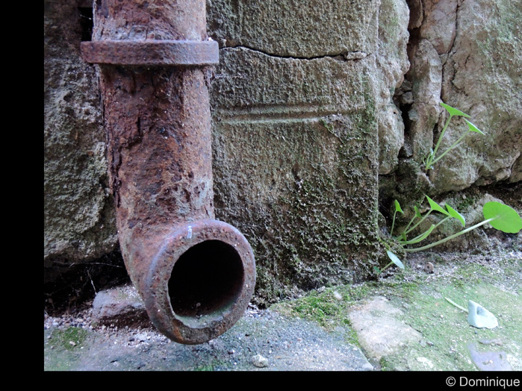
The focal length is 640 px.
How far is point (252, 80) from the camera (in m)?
0.646
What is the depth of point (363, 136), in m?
0.710
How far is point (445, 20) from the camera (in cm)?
80.5
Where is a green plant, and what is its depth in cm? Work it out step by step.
Pixel: (491, 217)
Edges: (390, 235), (516, 213)
Size in the image = sqrt((516 - 390)^2 + (235 - 213)^2) = 128 px
Real size ≈ 13.9 cm
Depth = focal length * real size / size in the image = 640 * 13.9 / 128 = 69.5 cm
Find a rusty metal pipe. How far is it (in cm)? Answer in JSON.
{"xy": [168, 160], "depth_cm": 53.0}
